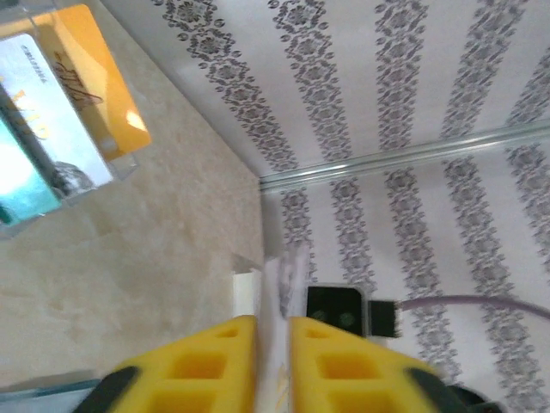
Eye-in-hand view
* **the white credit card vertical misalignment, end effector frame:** up by 1.7 in
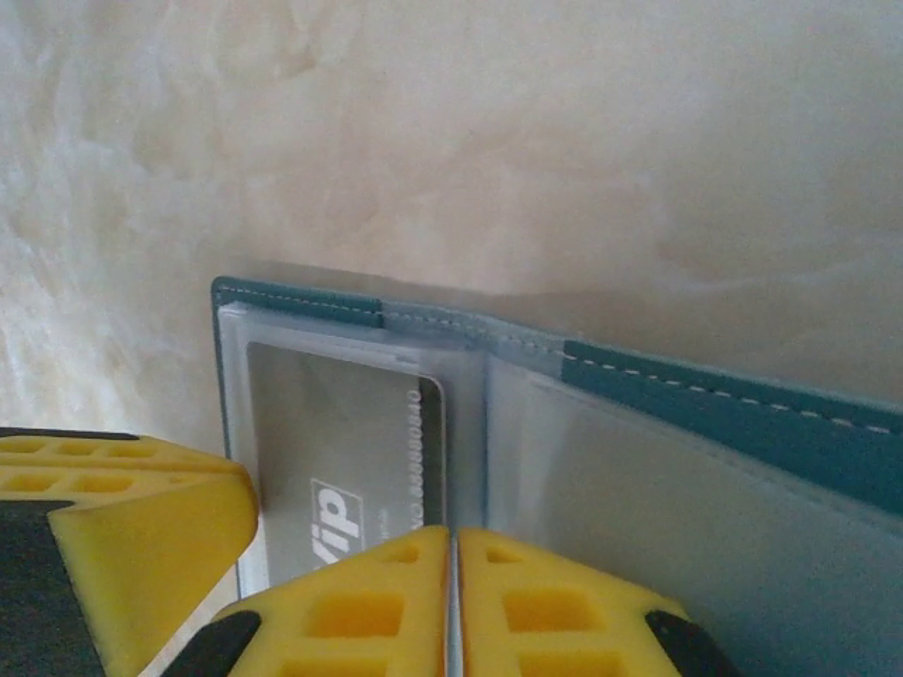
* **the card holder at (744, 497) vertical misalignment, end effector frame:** up by 0.8 in
